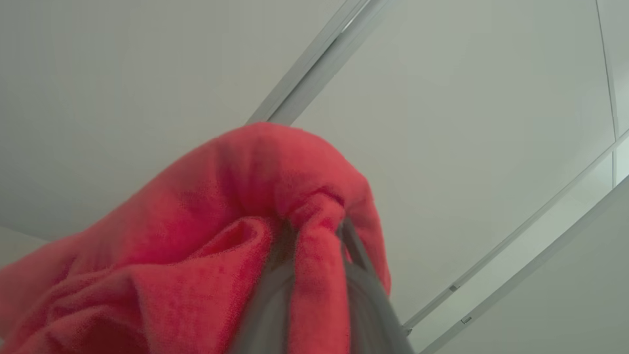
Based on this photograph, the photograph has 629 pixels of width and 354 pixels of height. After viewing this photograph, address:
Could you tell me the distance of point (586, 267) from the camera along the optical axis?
3.243ft

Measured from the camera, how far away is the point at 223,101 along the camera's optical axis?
53.7 cm

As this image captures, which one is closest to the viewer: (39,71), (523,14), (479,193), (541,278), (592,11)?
(39,71)

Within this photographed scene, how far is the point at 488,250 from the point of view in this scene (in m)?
1.157

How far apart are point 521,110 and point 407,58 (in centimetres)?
40.3

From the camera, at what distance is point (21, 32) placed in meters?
0.395

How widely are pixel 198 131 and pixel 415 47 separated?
0.422m

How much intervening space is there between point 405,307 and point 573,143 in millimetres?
782

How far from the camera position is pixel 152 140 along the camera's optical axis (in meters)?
0.526

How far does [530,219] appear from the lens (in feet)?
3.759

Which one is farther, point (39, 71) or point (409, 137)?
point (409, 137)

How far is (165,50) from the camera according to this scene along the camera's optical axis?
1.532 feet

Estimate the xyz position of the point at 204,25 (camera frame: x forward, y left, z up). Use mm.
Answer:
(471, 154, 213)

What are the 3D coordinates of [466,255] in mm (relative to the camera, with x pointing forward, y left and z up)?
(1111, -542, -280)

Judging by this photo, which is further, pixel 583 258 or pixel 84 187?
pixel 583 258

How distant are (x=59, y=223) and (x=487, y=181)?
1.011 m

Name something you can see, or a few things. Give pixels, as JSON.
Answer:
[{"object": "garment", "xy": [199, 263]}]

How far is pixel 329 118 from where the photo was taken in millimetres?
631
